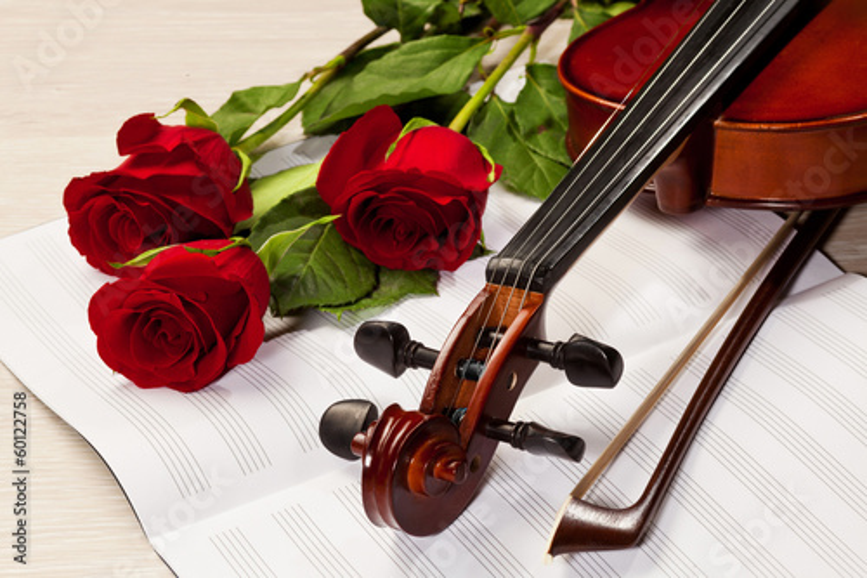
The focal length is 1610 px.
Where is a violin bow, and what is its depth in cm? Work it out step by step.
Position in the image: (642, 512)
Edge pixels: (559, 554), (833, 210)
Size in pixels = √((833 − 559)² + (554 − 210)²) = 440 px
Actual size ≈ 16.9 cm
Depth = focal length × actual size / size in pixels = 1610 × 16.9 / 440 = 61.8 cm
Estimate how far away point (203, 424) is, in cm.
66.1
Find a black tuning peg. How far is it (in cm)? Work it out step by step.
Position in the image: (580, 360)
Edge pixels: (526, 346), (621, 372)
Size in pixels = √((621 − 526)² + (372 − 346)²) = 98 px
Actual size ≈ 3.6 cm
Depth = focal length × actual size / size in pixels = 1610 × 3.6 / 98 = 59.1 cm
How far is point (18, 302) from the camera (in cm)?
74.7
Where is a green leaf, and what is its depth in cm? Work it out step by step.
Position in the image: (403, 77)
Edge pixels: (306, 117), (488, 44)
Size in pixels = √((488 − 306)² + (117 − 44)²) = 196 px
Actual size ≈ 10.3 cm
Depth = focal length × actual size / size in pixels = 1610 × 10.3 / 196 = 84.6 cm
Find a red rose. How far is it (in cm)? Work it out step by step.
Position in the image: (156, 193)
Edge pixels: (70, 229), (240, 162)
Size in pixels = √((240 − 70)² + (229 − 162)²) = 183 px
Actual size ≈ 8.2 cm
Depth = focal length × actual size / size in pixels = 1610 × 8.2 / 183 = 72.1 cm
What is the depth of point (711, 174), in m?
0.712
